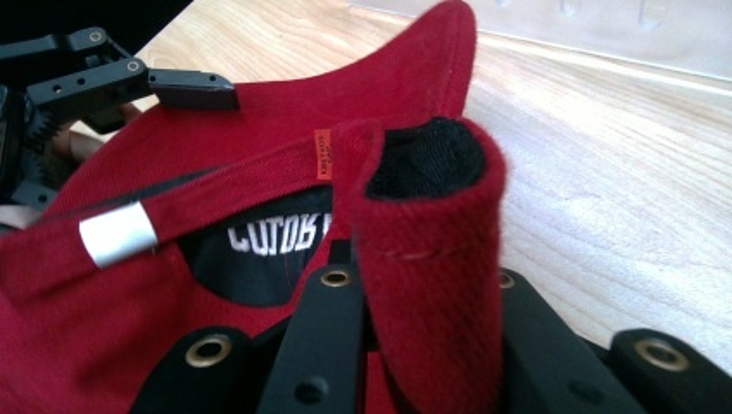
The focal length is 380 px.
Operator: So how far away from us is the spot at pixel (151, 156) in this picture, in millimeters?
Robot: 167
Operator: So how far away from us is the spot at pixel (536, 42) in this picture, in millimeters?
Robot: 242
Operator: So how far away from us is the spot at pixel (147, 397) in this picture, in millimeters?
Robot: 52
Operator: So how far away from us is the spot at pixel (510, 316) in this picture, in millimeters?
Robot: 68
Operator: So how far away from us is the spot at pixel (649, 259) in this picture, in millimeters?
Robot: 170
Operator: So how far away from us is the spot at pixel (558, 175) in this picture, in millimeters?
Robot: 201
